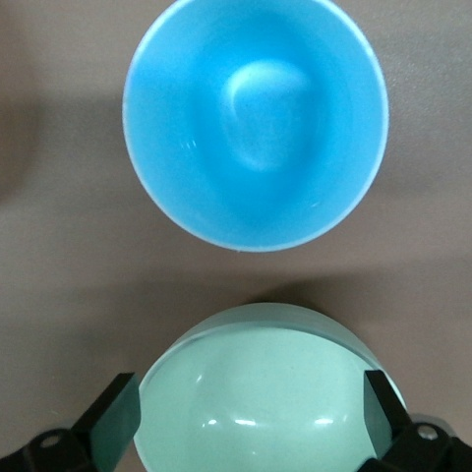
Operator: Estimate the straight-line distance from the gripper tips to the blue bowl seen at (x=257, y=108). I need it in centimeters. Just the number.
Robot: 12.4
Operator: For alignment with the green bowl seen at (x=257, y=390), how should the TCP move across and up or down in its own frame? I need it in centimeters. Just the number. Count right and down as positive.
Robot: -0.1, 3.7
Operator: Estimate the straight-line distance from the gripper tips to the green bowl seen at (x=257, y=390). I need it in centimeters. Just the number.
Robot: 6.7
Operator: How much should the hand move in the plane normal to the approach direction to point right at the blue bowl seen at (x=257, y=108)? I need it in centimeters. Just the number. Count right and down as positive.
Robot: 0.1, -11.9
